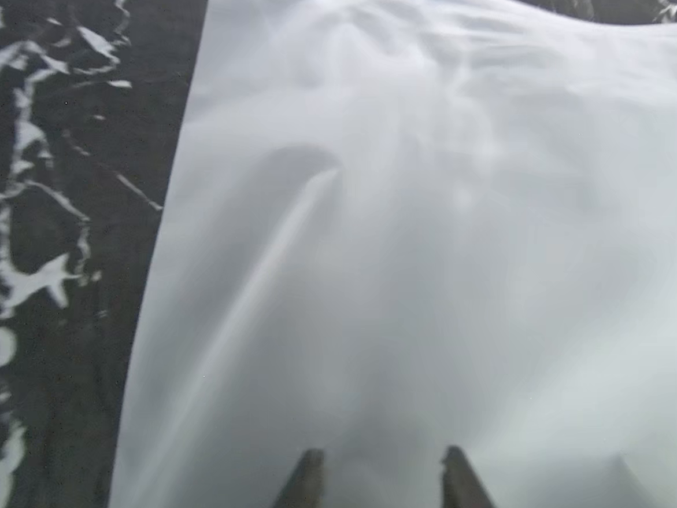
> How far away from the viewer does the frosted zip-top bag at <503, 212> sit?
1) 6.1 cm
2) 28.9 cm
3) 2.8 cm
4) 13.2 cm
4) 13.2 cm
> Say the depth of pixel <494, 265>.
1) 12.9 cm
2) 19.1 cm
1) 12.9 cm
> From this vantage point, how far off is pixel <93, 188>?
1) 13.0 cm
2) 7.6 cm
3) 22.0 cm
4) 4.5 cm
1) 13.0 cm
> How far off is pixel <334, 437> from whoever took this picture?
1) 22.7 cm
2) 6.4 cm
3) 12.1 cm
3) 12.1 cm
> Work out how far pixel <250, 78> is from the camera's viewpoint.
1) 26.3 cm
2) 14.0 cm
2) 14.0 cm
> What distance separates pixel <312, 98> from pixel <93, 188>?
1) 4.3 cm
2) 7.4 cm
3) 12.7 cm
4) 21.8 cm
2) 7.4 cm
